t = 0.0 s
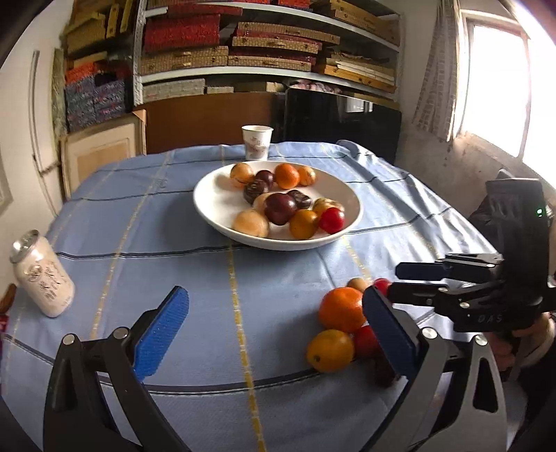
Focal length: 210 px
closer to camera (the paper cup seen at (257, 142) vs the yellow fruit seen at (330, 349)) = The yellow fruit.
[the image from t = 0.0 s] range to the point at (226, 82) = 1.12 m.
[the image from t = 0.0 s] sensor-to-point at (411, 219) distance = 0.35 m.
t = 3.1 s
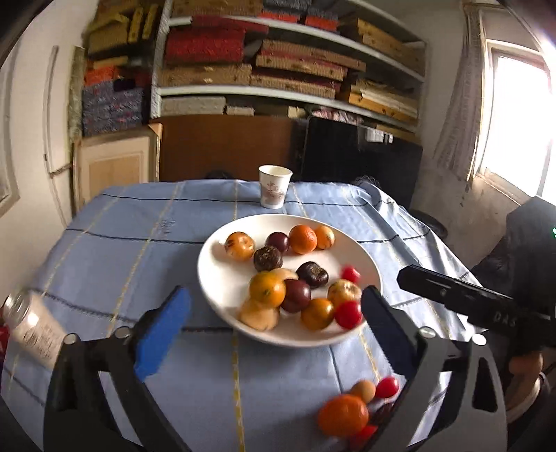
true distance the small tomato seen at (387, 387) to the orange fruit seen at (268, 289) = 0.17 m.
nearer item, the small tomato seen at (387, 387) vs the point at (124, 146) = The small tomato seen at (387, 387).
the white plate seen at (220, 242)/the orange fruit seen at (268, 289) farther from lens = The white plate.
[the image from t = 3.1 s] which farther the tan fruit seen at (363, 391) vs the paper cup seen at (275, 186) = The paper cup.
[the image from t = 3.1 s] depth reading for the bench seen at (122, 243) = 0.31 m.
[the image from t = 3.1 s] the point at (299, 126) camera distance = 1.17 m.
